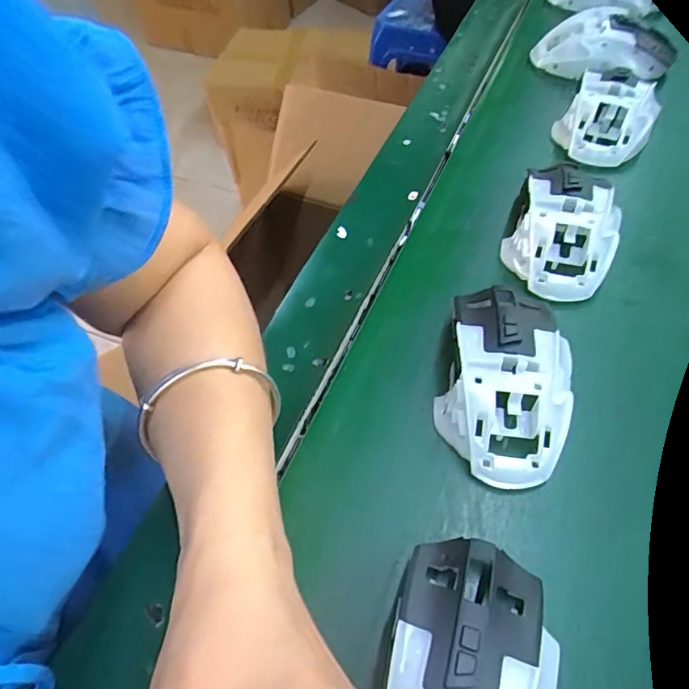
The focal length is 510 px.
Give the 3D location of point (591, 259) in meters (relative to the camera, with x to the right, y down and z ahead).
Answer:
(0.149, -0.051, 0.310)

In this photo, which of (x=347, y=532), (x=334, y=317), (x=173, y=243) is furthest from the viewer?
(x=334, y=317)

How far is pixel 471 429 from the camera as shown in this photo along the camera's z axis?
0.253 metres

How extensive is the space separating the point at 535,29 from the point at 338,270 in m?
0.353

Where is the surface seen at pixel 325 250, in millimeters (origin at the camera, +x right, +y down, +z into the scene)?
(-13, -64, 349)

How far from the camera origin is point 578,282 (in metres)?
0.310

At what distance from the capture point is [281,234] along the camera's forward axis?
3.031 feet

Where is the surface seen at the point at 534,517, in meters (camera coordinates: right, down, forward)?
(0.091, 0.082, 0.244)

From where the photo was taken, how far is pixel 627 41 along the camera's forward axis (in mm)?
422

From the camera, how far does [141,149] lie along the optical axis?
217mm

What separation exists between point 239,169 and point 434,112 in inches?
31.63

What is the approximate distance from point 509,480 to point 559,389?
51 mm

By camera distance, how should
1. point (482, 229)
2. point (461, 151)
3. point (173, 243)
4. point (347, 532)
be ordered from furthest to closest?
point (461, 151), point (482, 229), point (173, 243), point (347, 532)

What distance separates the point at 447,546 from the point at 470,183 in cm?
25.5

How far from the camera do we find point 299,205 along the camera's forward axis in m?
0.883

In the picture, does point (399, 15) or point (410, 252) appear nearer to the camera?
point (410, 252)

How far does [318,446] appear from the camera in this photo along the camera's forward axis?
271 mm

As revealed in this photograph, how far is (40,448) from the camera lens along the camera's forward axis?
177 mm

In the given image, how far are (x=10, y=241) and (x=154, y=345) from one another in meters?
0.141

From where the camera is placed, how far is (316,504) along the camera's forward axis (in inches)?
10.04

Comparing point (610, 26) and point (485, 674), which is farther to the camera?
point (610, 26)

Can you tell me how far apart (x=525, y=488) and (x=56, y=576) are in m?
0.204
